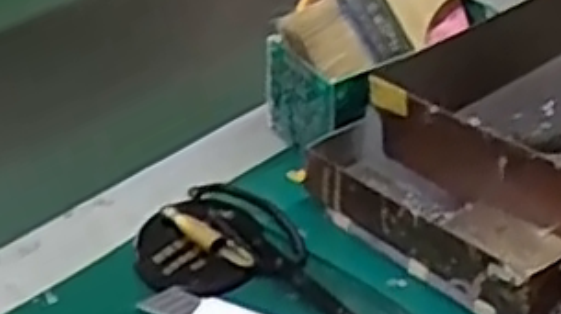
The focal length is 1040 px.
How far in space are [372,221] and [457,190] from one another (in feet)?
0.166

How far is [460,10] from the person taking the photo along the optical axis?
26.07 inches

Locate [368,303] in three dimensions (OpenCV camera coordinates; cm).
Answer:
(4.4, 7.4, 52.2)

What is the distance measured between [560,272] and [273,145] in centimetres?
22.0

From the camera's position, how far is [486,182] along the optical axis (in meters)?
0.540

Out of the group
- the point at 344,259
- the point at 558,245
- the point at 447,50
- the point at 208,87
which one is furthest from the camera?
the point at 208,87

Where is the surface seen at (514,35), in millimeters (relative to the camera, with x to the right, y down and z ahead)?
(150, -78, 660)

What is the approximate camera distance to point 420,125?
1.843 ft

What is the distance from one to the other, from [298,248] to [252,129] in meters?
0.127

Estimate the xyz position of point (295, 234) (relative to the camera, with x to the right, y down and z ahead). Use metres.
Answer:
(0.008, 0.042, 0.571)

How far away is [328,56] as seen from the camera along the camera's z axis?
611 mm

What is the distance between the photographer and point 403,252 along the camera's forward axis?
1.774 feet

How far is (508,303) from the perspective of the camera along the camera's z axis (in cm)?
49.3

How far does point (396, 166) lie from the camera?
59.0 cm

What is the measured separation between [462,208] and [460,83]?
12.5 cm

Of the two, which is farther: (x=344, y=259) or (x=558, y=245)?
(x=344, y=259)

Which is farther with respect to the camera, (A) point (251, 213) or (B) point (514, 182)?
(A) point (251, 213)

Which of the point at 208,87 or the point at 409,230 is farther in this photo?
the point at 208,87

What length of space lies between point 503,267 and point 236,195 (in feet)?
0.546

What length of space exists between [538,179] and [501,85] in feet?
0.556

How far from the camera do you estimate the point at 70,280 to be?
1.795 feet

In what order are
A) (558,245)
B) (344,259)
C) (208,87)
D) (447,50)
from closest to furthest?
(558,245) < (344,259) < (447,50) < (208,87)

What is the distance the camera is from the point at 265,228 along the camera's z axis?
1.879ft
